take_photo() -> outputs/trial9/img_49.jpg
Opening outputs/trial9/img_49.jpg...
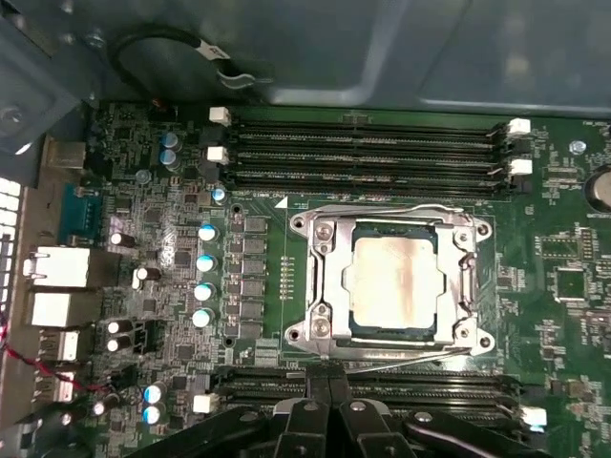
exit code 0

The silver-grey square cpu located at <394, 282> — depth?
182mm

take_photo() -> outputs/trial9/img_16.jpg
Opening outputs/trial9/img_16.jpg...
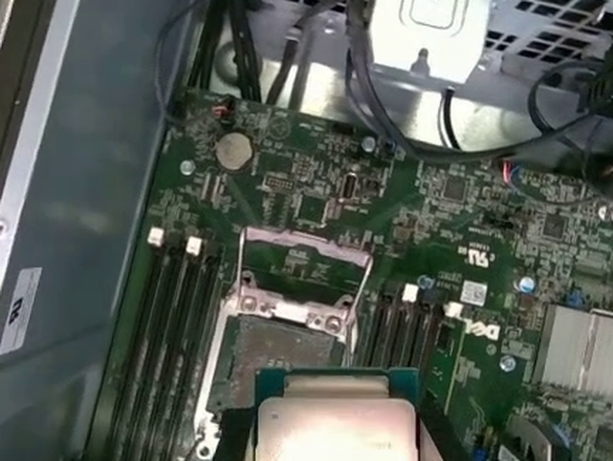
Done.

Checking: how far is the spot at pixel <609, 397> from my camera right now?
299mm

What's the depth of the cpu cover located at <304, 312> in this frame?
301mm

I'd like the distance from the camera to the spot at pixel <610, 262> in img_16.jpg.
310mm

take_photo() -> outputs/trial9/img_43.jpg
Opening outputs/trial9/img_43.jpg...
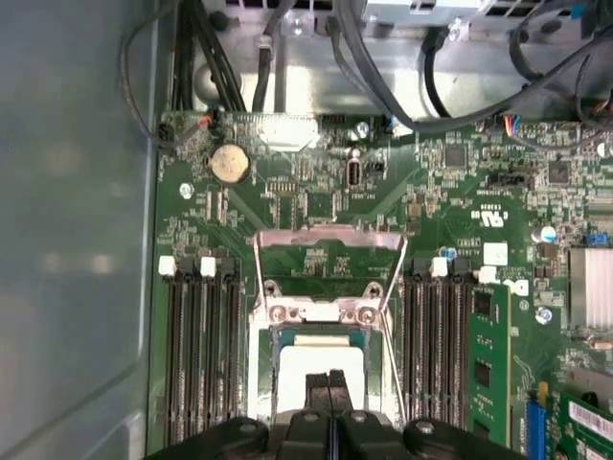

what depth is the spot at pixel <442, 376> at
198mm

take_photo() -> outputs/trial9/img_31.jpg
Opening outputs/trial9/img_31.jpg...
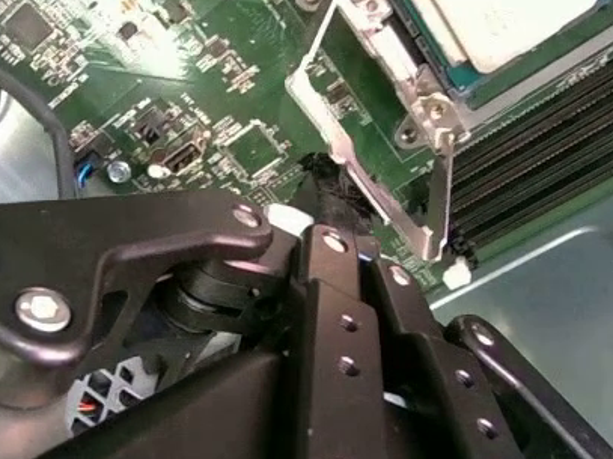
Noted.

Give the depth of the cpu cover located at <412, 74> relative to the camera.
187mm

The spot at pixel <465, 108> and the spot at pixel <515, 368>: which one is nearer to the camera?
The spot at pixel <515, 368>

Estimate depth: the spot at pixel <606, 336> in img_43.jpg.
203mm

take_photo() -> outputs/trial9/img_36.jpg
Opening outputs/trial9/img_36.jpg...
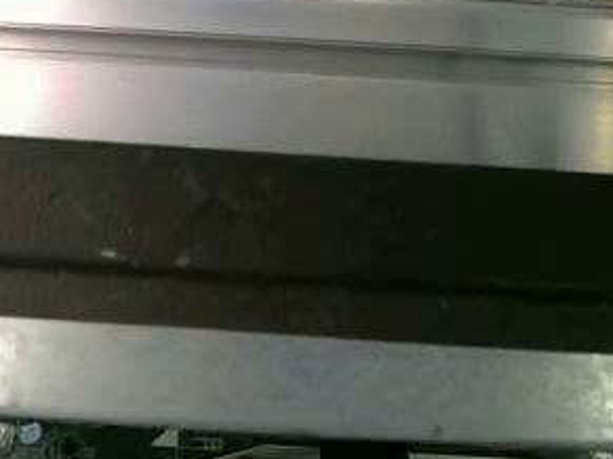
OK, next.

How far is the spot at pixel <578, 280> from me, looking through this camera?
61mm

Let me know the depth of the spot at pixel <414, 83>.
235mm

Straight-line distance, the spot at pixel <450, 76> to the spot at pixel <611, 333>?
181mm

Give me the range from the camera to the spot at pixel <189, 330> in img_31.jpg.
107mm

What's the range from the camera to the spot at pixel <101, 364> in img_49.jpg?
182mm

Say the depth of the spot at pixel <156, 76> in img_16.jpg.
272mm

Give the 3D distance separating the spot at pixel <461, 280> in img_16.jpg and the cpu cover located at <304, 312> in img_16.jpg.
88mm

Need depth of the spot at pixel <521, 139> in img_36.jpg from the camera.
235mm

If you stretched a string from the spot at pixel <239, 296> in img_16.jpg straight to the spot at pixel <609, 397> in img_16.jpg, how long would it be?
202mm

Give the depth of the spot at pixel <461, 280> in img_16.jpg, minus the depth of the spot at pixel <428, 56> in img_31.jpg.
125mm

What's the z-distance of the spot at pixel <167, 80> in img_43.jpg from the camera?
217mm

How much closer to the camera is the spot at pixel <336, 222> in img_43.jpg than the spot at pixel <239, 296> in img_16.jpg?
95mm

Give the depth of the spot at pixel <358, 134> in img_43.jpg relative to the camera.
208mm

